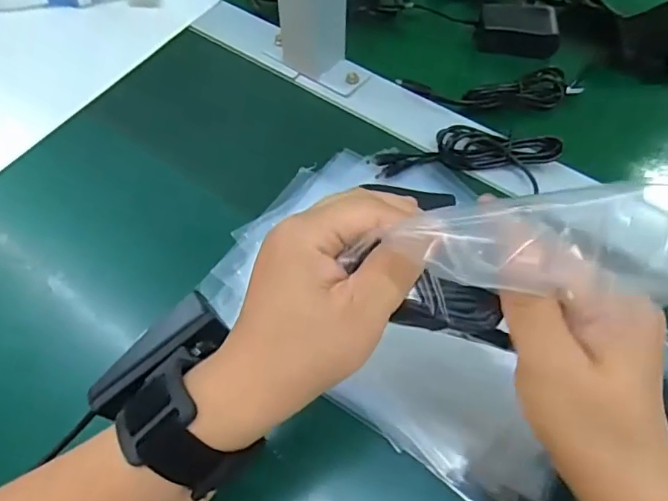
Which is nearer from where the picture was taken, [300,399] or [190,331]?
[300,399]

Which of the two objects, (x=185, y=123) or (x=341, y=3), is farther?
(x=185, y=123)

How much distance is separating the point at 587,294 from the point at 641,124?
0.397 meters

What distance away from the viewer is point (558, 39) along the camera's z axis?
19.93 inches

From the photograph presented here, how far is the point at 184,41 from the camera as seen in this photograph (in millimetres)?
514

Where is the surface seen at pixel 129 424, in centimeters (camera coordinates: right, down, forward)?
(-8.2, 7.0, 21.6)

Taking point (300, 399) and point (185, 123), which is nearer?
point (300, 399)

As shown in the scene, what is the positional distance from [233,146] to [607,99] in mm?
370

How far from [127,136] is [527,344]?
0.421 meters

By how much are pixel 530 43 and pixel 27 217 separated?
47.6 centimetres

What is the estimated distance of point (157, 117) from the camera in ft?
1.692

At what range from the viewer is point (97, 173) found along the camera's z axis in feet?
1.602

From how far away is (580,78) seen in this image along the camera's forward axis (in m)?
0.494

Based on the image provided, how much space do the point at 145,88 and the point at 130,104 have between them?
2.1 centimetres

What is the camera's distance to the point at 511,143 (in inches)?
16.23

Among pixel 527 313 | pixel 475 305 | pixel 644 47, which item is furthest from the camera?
pixel 644 47

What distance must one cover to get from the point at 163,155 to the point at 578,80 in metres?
0.398

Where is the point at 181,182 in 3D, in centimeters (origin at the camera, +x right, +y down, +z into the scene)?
(-15.5, -6.9, 54.6)

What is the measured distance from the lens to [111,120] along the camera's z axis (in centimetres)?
48.5

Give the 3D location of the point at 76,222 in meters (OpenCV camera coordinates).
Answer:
(-0.232, -0.025, 0.485)

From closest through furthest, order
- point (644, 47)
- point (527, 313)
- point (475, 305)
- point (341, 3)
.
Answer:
point (527, 313)
point (475, 305)
point (341, 3)
point (644, 47)

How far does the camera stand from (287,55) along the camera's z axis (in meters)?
0.474

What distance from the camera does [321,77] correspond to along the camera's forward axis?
0.471 meters
